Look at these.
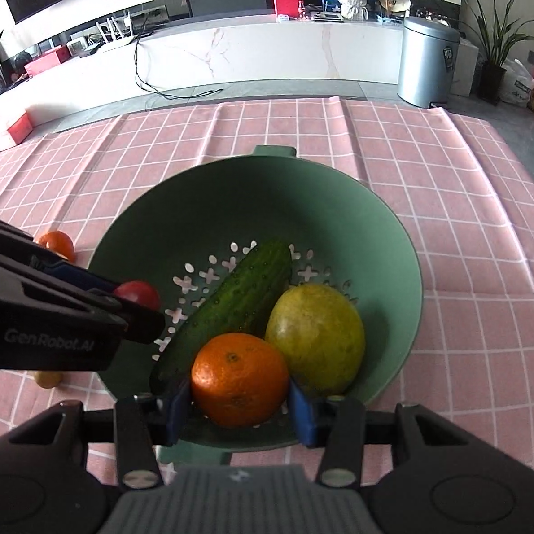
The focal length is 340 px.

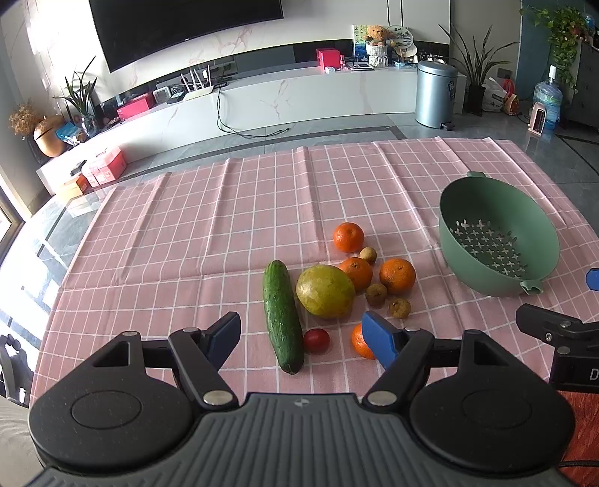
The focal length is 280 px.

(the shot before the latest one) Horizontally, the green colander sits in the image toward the left.
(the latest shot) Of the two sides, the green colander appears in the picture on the right.
